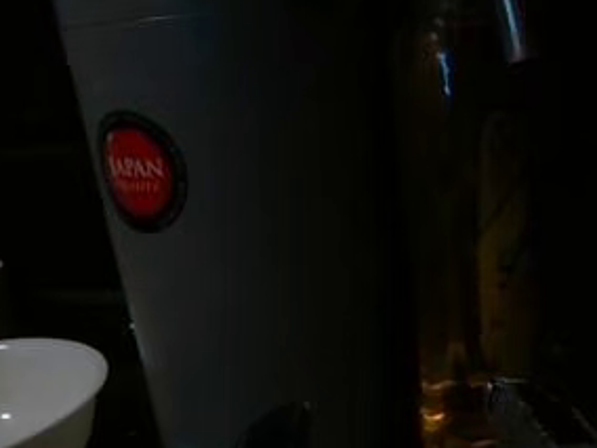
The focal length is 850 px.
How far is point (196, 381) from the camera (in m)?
0.364
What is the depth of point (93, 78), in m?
0.335
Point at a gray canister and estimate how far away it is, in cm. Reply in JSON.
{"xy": [236, 120], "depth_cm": 31.8}
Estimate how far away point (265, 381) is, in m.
0.355
